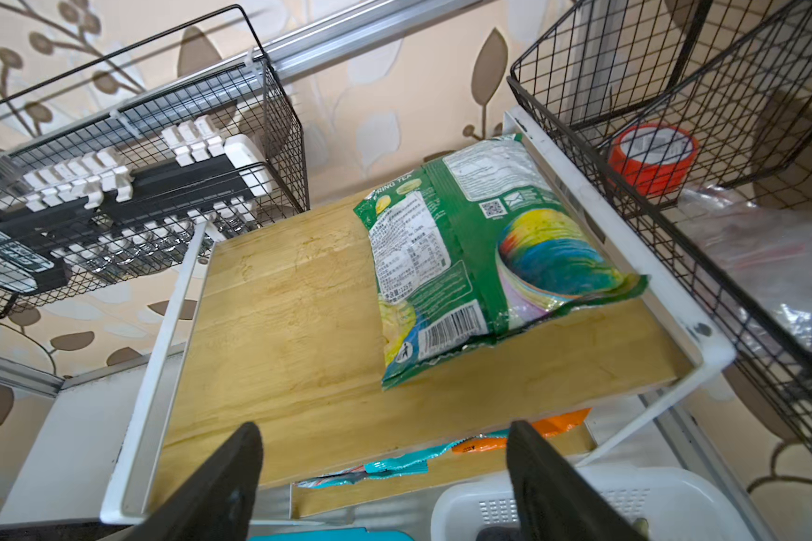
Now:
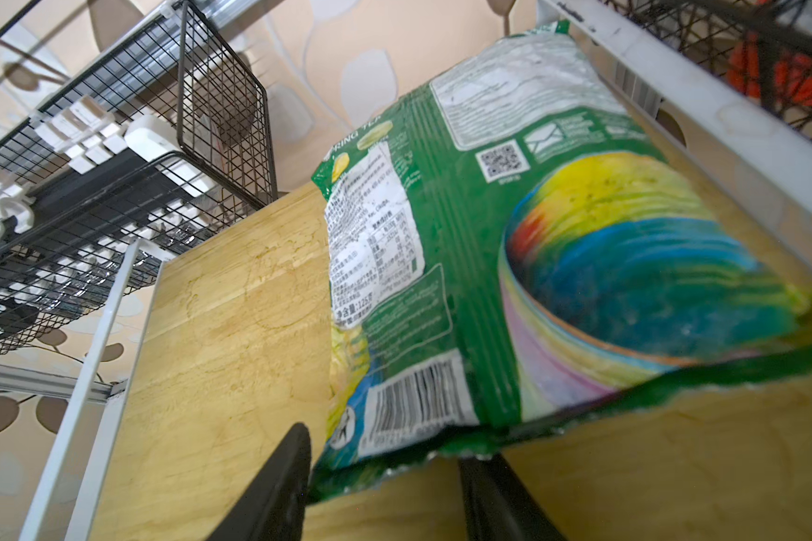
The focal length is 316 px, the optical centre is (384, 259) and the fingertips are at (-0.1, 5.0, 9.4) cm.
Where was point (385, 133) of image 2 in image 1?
[417, 186]
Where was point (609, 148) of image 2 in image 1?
[544, 206]
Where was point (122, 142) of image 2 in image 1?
[221, 150]
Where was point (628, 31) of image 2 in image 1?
[547, 142]
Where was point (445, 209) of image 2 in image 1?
[464, 231]
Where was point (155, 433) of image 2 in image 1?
[224, 354]
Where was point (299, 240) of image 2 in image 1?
[338, 235]
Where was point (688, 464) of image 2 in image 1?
[556, 343]
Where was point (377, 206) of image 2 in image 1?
[415, 229]
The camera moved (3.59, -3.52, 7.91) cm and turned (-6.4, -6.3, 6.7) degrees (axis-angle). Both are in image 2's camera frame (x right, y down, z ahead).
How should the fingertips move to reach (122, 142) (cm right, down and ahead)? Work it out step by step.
Match in image 1: (221, 150)
Lens distortion: small
Without the rotation = (221, 150) rotated by (6.4, 6.3, -6.7) degrees = (244, 134)
Shift in x = 244 - 122 = 122 px
Pixels from centre = 244 - 384 = -140 px
Depth = (focal length · move right - pixels from centre · move ahead) / shift = (316 · 3.59 - (-140) · 7.91) / 122 = (1134.44 - (-1107.4)) / 122 = 2241.84 / 122 = 18.4 cm
Right of the camera ≈ -15.4 cm
Down from the camera ≈ -6.4 cm
Offset = (right, down, depth) - fingertips = (-15.4, -6.4, 18.4) - (-0.1, 5.0, 9.4) = (-15.3, -11.4, 9.0) cm
Between the fingers? no
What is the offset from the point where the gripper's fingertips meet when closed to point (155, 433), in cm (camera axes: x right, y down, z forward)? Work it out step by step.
Match in image 1: (224, 354)
Lens distortion: small
Without the rotation = (224, 354) rotated by (6.4, 6.3, -6.7) degrees = (278, 328)
Shift in x = 278 - 155 = 123 px
Pixels from centre = 278 - 384 = -106 px
Depth = (focal length · move right - pixels from centre · move ahead) / shift = (316 · 3.59 - (-106) · 7.91) / 123 = (1134.44 - (-838.46)) / 123 = 1972.9 / 123 = 16.0 cm
Right of the camera ≈ -11.7 cm
Down from the camera ≈ 8.3 cm
Offset = (right, down, depth) - fingertips = (-11.7, 8.3, 16.0) - (-0.1, 5.0, 9.4) = (-11.6, 3.3, 6.6) cm
Between the fingers? no
